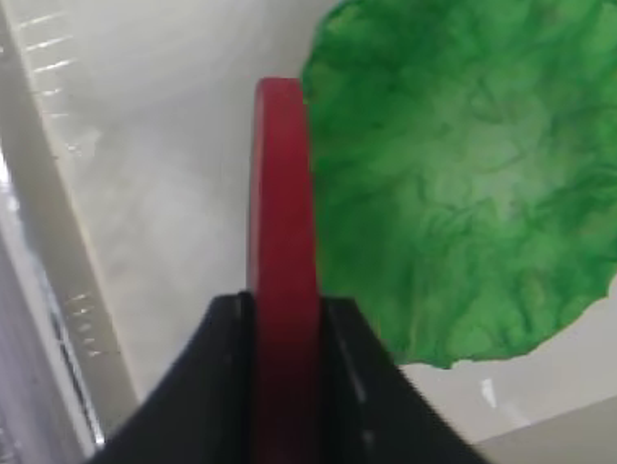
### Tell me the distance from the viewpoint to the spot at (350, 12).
From where the picture was taken, the spot at (350, 12) is about 209 mm away.

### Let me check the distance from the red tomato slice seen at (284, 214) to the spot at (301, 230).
The distance from the red tomato slice seen at (284, 214) to the spot at (301, 230) is 4 mm.

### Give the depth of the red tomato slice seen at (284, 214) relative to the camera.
From where the picture was taken, the red tomato slice seen at (284, 214) is about 113 mm away.

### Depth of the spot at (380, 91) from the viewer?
The spot at (380, 91) appears at a camera distance of 217 mm.

